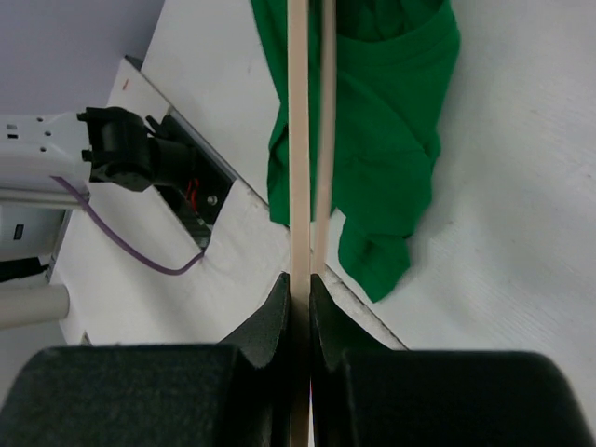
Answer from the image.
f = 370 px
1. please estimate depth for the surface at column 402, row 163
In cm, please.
Maybe 29.0 centimetres.
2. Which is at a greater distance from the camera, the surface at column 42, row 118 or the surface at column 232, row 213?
The farther one is the surface at column 232, row 213.
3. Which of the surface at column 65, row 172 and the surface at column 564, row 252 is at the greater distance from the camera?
the surface at column 65, row 172
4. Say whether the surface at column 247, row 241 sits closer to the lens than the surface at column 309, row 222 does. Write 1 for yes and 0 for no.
0
